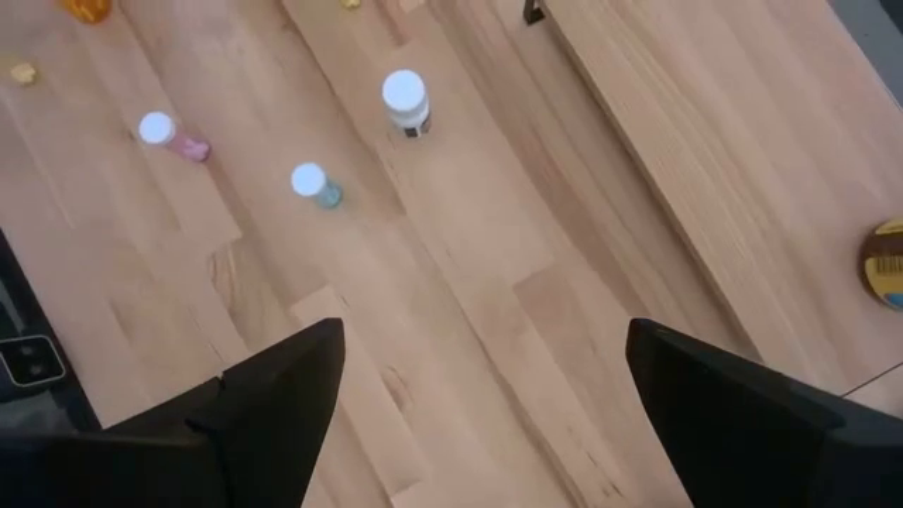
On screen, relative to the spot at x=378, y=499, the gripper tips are higher.
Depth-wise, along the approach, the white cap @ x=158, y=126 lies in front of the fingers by 28.0 centimeters.
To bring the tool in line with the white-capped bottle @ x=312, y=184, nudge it left.
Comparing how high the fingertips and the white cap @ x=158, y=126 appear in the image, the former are lower.
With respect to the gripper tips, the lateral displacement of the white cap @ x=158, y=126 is 24.0 centimeters left.
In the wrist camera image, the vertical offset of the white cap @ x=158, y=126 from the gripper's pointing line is 2.7 centimeters up.
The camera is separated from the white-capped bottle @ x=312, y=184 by 35.5 centimeters.
